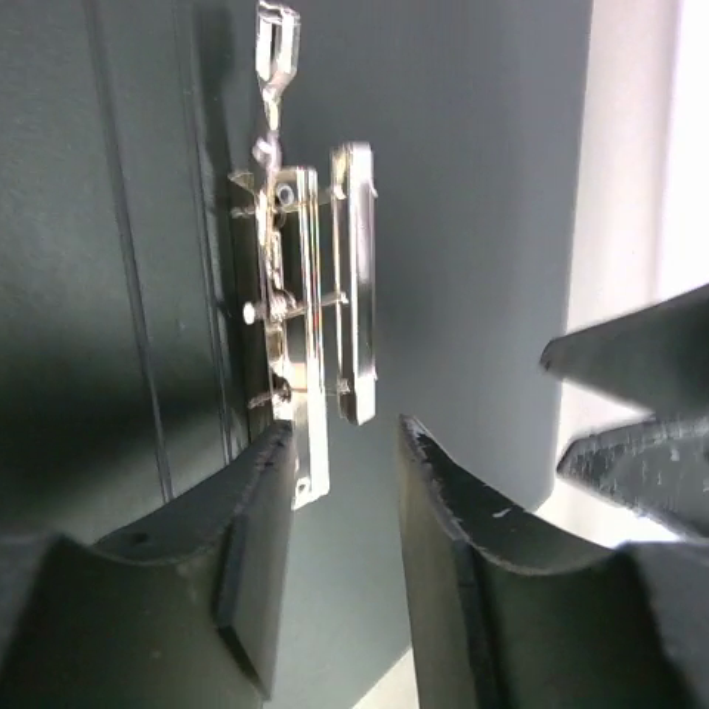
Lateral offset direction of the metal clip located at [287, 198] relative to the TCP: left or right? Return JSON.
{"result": "left"}
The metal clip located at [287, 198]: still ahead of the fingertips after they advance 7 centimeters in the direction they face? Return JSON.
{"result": false}
